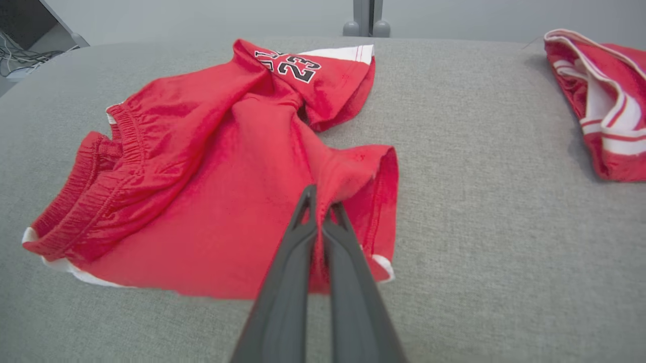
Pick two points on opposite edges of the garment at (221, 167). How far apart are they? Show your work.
Real size: about 27.0 cm
Opposite edges: (75, 162), (398, 175)
Size in the image = sqrt((398 - 75)^2 + (175 - 162)^2) = 323 px
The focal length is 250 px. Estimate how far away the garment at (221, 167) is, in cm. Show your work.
Distance = focal length * real size / size in the image = 250 * 27.0 / 323 = 20.9 cm
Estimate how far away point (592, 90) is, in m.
0.198
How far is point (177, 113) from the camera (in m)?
0.237
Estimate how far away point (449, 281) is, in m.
0.155
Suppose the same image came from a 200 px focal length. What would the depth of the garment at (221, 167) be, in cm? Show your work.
Distance = focal length * real size / size in the image = 200 * 27.0 / 323 = 16.7 cm
